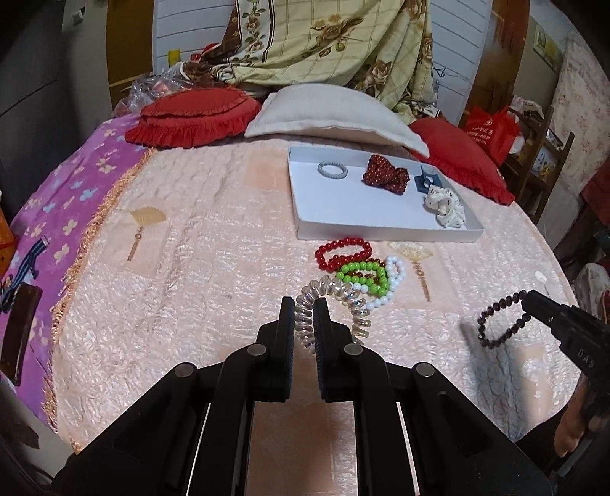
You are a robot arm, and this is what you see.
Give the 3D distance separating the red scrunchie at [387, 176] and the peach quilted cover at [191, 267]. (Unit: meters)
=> 0.337
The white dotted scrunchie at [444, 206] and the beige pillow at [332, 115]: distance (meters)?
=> 0.303
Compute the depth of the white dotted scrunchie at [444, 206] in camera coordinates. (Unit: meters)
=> 0.350
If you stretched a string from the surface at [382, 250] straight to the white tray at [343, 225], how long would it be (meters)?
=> 0.069
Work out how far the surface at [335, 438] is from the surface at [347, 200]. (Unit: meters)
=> 0.320
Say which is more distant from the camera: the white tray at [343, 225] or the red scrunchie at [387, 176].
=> red scrunchie
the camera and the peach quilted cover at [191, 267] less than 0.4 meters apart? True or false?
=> true
